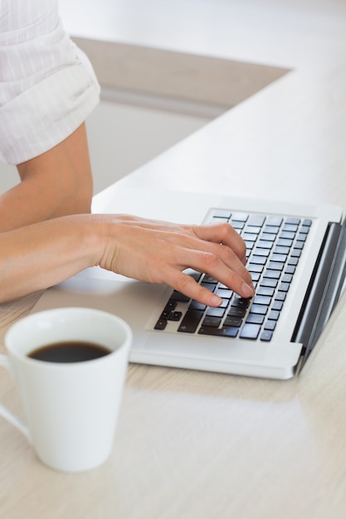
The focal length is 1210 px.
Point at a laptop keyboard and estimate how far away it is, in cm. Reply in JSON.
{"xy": [265, 275], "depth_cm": 170.4}
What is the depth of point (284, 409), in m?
1.441
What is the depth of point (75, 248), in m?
1.657
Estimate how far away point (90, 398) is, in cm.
127.5
